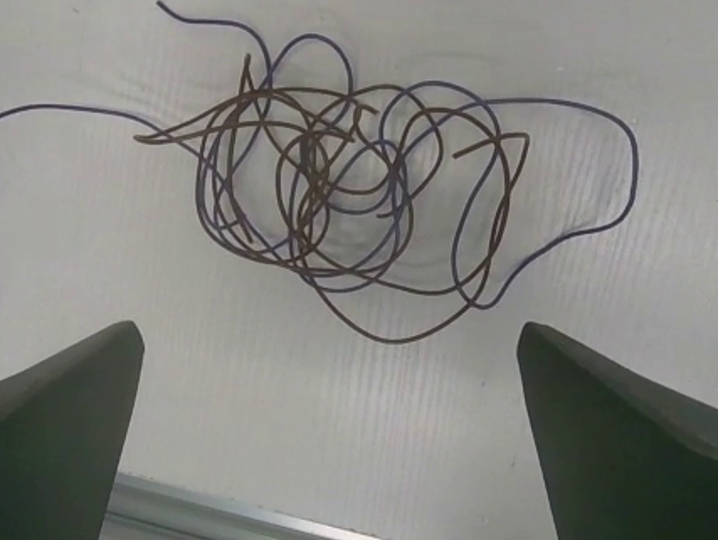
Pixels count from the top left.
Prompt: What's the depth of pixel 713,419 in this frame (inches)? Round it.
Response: 4 inches.

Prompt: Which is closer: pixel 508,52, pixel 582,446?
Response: Pixel 582,446.

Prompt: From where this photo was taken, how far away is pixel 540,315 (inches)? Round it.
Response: 12 inches.

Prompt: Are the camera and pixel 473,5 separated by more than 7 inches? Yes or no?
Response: Yes.

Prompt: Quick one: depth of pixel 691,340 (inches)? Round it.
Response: 12 inches.

